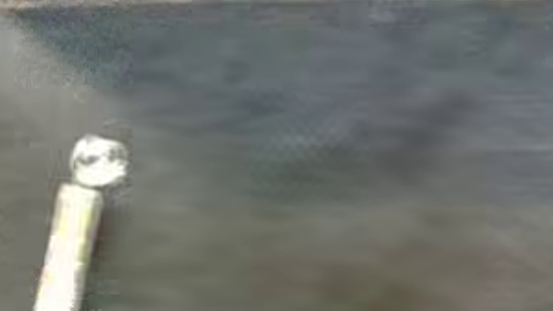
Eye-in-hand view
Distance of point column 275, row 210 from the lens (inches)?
13.6 in from the camera.
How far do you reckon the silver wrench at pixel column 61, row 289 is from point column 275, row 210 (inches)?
roughly 4.8 in
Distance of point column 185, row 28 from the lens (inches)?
15.1 in from the camera.
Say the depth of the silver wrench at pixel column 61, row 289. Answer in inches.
Estimated at 13.2 in.
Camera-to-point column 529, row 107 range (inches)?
13.4 in, roughly.
